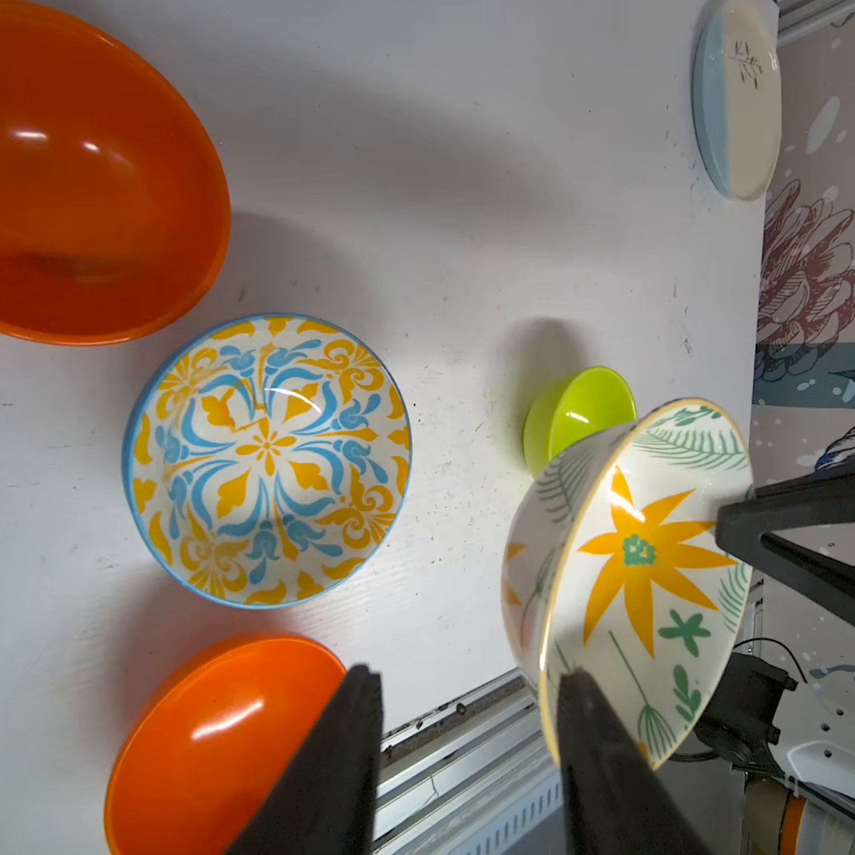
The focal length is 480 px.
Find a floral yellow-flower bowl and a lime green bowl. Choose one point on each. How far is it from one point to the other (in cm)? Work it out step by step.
Floral yellow-flower bowl: pixel (266, 443), depth ≈ 24.6 cm
Lime green bowl: pixel (585, 405), depth ≈ 39.6 cm
Difference in the image plane ≈ 19.9 cm
Depth difference = 39.6 - 24.6 = 15.0 cm
Total distance = √(difference in the image plane² + depth difference²) = √(19.9² + 15.0²) = 24.9 cm
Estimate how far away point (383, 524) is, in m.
0.24
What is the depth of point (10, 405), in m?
0.21
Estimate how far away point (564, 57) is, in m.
0.41
